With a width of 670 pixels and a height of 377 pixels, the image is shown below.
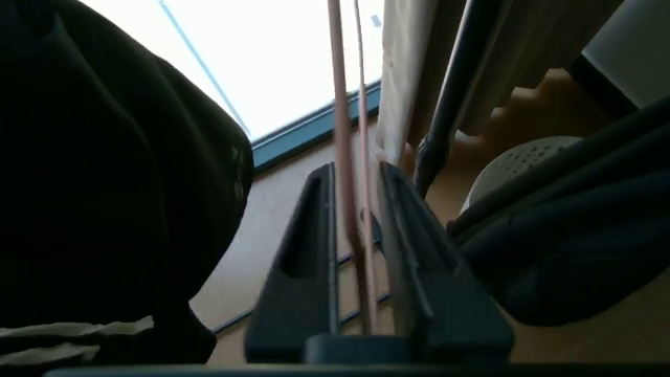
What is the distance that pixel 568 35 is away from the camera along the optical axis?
1038 mm

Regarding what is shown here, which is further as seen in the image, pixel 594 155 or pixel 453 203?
pixel 453 203

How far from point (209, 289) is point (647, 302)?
54.59 inches

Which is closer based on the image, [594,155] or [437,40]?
[594,155]

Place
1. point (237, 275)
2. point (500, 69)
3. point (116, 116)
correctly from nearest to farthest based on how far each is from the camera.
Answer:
point (116, 116), point (500, 69), point (237, 275)

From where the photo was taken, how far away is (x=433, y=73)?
2.839 feet

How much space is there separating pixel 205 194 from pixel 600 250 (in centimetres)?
43.0

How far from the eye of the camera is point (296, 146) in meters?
1.291

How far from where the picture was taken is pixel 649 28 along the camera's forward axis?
1.014 metres

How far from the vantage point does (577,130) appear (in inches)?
48.89

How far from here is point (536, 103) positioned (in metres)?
1.307

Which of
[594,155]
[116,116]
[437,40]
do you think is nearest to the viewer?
[116,116]

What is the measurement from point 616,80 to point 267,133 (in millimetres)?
1265

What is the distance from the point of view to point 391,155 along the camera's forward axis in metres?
1.192

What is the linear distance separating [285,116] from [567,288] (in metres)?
1.142

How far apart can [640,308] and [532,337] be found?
33.6 cm

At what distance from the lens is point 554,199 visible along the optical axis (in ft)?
1.221

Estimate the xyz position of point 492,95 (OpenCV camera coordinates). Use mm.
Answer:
(509, -300, 1050)

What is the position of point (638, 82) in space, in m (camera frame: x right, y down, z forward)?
(1.026, -0.365, 1.106)

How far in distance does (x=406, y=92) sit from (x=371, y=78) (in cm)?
49.7

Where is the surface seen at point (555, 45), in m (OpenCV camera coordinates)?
(0.715, -0.463, 1.055)

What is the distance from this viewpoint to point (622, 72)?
113.6 centimetres

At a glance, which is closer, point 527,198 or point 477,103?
point 527,198
